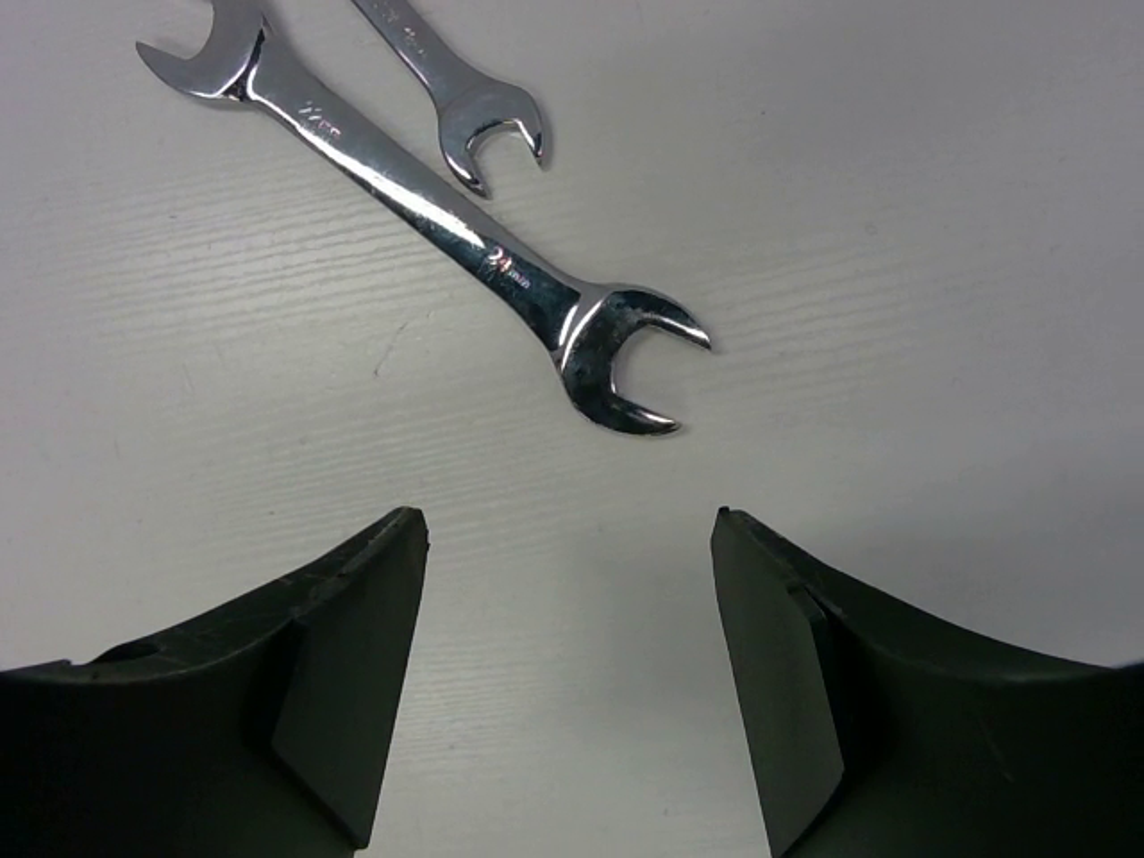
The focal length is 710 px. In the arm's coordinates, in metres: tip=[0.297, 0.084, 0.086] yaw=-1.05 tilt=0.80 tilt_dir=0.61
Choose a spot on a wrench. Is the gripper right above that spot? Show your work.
Wrench: pixel (581, 320)
Spot straight below the gripper: (593, 473)
Offset right in the picture ≈ -0.003 m
Offset up in the picture ≈ 0.050 m
Picture right, in the arm's axes = (cos(yaw), sin(yaw)) = (cos(-1.05), sin(-1.05)) = (0.498, -0.867)
Picture up, in the arm's axes = (-sin(yaw), cos(yaw)) = (0.867, 0.498)
Move = offset right × picture right + offset up × picture up = -0.003 × (0.498, -0.867) + 0.050 × (0.867, 0.498) = (0.042, 0.028) m
New position = tip + move = (0.297, 0.084) + (0.042, 0.028) = (0.339, 0.112) m
Length of the move = √(0.042² + 0.028²) = 0.050 m
Lined up (within 0.02 m)? 0.050 ≥ 0.02, so no
